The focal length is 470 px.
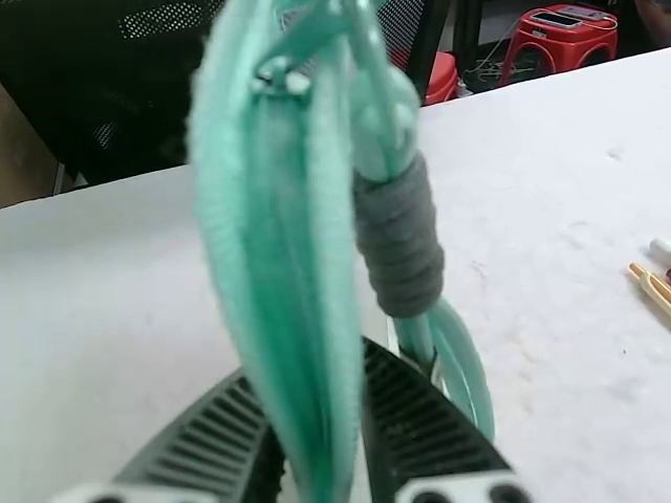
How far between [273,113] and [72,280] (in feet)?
0.99

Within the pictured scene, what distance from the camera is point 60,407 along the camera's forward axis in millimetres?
278

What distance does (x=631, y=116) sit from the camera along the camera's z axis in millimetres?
468

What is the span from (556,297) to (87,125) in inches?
20.39

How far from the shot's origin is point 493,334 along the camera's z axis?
0.29m

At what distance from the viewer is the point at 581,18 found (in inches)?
60.73

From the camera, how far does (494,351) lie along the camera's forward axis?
28.1cm

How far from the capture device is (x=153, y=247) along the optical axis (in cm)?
37.9

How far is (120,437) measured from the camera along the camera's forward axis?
0.26 meters

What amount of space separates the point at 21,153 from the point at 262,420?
1275 millimetres

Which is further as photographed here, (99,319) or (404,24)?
(404,24)

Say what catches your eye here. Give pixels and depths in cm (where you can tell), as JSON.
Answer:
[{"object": "teal strap", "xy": [461, 362]}, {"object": "grey wrap", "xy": [398, 246], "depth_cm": 15.4}]

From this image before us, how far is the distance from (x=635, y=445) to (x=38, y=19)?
0.56 meters

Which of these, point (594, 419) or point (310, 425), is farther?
point (594, 419)

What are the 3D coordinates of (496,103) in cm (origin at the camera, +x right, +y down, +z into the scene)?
(17.2, -16.2, 51.2)

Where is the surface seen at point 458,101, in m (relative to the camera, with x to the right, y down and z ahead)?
(0.134, -0.167, 0.520)

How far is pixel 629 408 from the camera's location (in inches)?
9.75

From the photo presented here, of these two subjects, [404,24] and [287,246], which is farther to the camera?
[404,24]
